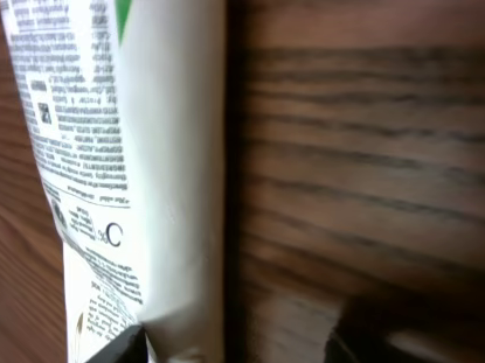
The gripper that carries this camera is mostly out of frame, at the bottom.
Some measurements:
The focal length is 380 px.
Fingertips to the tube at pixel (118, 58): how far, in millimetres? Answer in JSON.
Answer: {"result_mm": 72}
